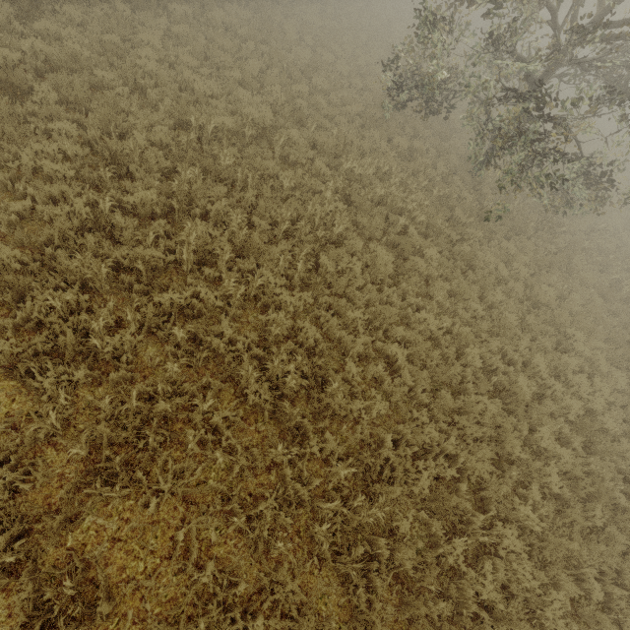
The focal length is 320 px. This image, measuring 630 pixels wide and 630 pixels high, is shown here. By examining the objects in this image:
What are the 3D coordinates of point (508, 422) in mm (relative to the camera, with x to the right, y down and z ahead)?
(4030, 2246, 6562)

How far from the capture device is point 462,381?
7.46 metres

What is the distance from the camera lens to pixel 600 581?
19.4ft

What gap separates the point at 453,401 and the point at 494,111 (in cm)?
2278

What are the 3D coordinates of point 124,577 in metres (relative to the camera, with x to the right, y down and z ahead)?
(-2.32, 3.19, 3.83)

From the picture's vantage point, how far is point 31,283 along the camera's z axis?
5086 mm

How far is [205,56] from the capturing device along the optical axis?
11.8 m

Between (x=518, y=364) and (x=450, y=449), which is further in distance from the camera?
(x=518, y=364)

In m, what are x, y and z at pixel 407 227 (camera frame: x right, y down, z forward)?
(2.97, -2.81, 10.16)

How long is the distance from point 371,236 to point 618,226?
58.4 feet

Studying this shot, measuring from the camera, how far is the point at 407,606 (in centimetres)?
458

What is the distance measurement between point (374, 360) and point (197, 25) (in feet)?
48.1

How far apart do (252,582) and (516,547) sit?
4398 mm

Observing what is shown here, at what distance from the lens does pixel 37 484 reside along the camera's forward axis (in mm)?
3738

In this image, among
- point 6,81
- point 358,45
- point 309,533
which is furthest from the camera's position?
point 358,45

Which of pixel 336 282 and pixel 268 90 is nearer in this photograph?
pixel 336 282

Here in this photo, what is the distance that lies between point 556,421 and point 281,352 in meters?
7.08

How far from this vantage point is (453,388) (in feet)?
24.1

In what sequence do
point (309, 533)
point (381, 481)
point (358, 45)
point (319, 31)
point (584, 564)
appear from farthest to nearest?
point (358, 45)
point (319, 31)
point (584, 564)
point (381, 481)
point (309, 533)

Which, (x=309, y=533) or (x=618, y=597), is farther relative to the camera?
(x=618, y=597)

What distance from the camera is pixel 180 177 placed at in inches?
285

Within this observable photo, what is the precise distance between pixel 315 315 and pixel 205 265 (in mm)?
2599

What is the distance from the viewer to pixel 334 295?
24.9 ft
